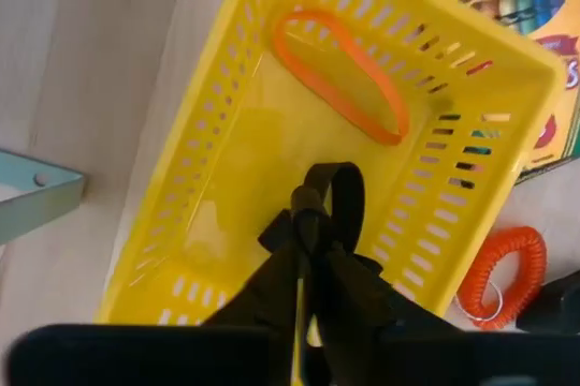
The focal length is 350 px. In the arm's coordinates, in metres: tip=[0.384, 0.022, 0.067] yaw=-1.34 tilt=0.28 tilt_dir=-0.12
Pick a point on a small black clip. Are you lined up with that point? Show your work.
Small black clip: at (333, 198)
Spot straight below the gripper: (285, 231)
Offset right in the image ≈ 0.020 m
Offset up in the image ≈ 0.014 m
Image right, in the arm's axes = (cos(yaw), sin(yaw)) = (cos(-1.34), sin(-1.34)) = (0.229, -0.973)
Image up, in the arm's axes = (-sin(yaw), cos(yaw)) = (0.973, 0.229)
Move = offset right × image right + offset up × image up = 0.020 × (0.229, -0.973) + 0.014 × (0.973, 0.229) = (0.018, -0.016) m
New position = tip + move = (0.384, 0.022) + (0.018, -0.016) = (0.402, 0.006) m
Distance to move = √(0.018² + (-0.016)²) = 0.024 m
Lined up (within 0.02 m)? 0.024 ≥ 0.02, so no
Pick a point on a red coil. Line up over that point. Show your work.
Red coil: at (499, 272)
Spot straight below the gripper: (285, 231)
Offset right in the image ≈ 0.115 m
Offset up in the image ≈ -0.028 m
Image right, in the arm's axes = (cos(yaw), sin(yaw)) = (cos(-1.34), sin(-1.34)) = (0.229, -0.973)
Image up, in the arm's axes = (-sin(yaw), cos(yaw)) = (0.973, 0.229)
Move = offset right × image right + offset up × image up = 0.115 × (0.229, -0.973) + (-0.028) × (0.973, 0.229) = (-0.001, -0.118) m
New position = tip + move = (0.384, 0.022) + (-0.001, -0.118) = (0.383, -0.096) m
Distance to move = √((-0.001)² + (-0.118)²) = 0.118 m
Lined up already (within 0.02 m)? 0.118 ≥ 0.02, so no
